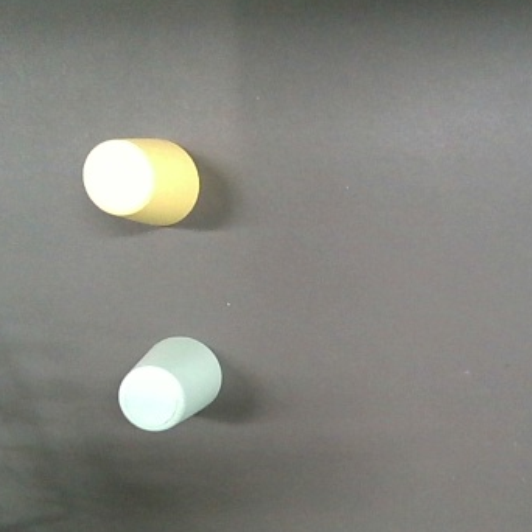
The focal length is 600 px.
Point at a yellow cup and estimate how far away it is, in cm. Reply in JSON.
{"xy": [143, 181], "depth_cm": 46.1}
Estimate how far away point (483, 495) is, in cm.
59.4
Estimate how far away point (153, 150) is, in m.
0.481
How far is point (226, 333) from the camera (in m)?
0.568
